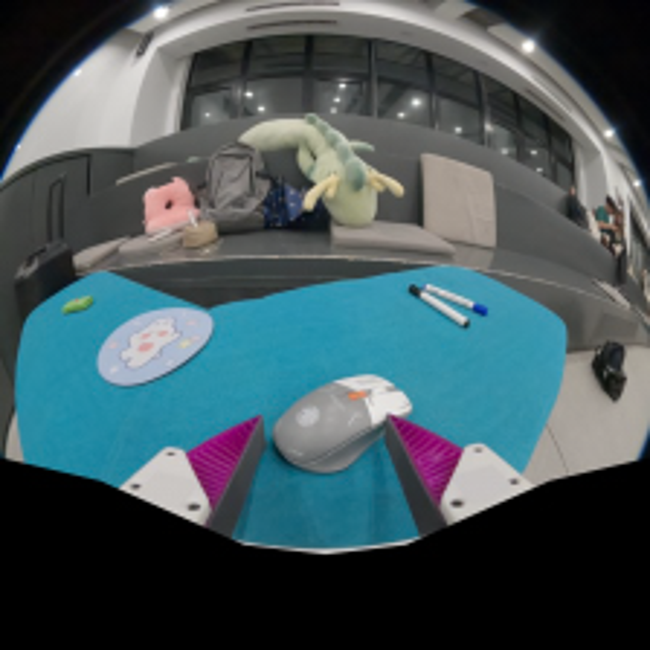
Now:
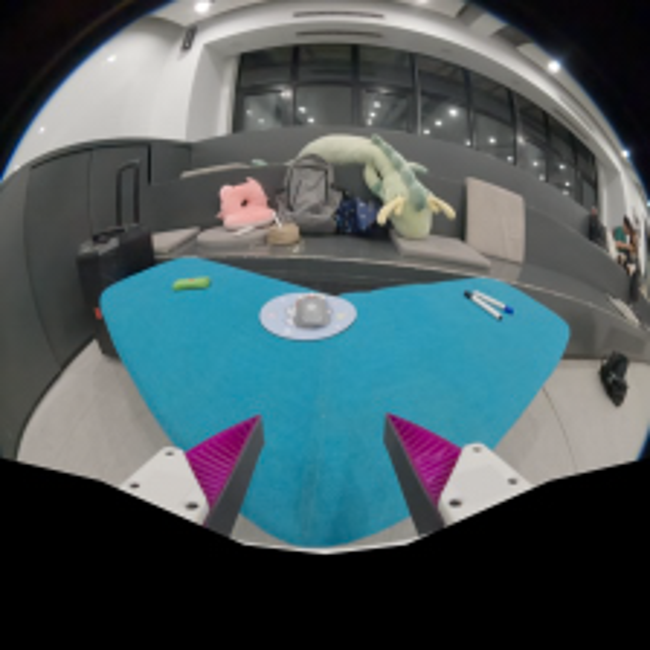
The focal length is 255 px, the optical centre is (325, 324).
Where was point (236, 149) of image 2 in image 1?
[176, 148]
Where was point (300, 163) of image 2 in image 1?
[222, 153]
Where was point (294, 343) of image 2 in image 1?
[111, 392]
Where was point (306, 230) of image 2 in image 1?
[227, 228]
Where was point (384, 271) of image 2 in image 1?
[307, 267]
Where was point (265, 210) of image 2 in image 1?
[190, 210]
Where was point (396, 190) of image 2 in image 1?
[329, 168]
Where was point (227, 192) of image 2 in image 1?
[151, 195]
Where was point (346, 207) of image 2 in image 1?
[273, 196]
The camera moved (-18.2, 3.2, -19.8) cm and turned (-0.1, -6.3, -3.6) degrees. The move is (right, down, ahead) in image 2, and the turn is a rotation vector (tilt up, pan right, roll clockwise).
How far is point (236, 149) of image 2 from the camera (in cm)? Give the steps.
Match in image 1: (176, 148)
Lens distortion: too large to triangulate
Depth ≈ 163.4 cm
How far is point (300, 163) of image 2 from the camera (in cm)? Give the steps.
Match in image 1: (222, 153)
Lens distortion: too large to triangulate
Depth ≈ 112.7 cm
